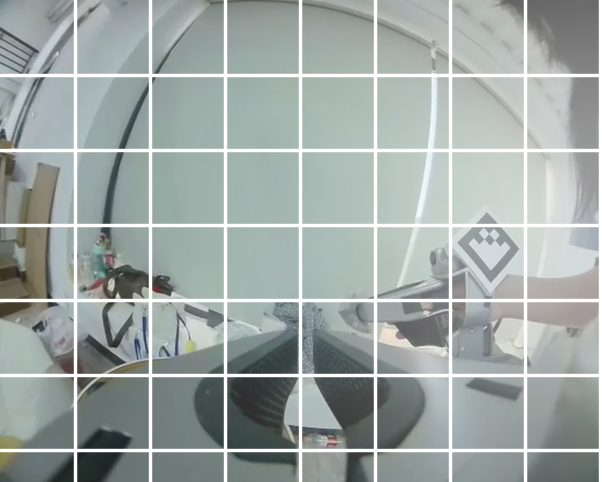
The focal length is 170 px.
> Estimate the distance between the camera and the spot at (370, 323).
19.3 cm
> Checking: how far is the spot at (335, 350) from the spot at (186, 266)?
90.5 cm
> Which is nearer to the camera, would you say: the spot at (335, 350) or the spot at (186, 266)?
The spot at (335, 350)
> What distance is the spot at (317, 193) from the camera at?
72.9 cm
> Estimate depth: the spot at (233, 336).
66.9 cm
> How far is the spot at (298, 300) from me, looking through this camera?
76.3 cm
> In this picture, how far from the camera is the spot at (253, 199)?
73.6 cm
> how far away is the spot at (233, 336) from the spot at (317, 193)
70.7 cm
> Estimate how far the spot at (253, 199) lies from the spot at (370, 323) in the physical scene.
67.8 cm
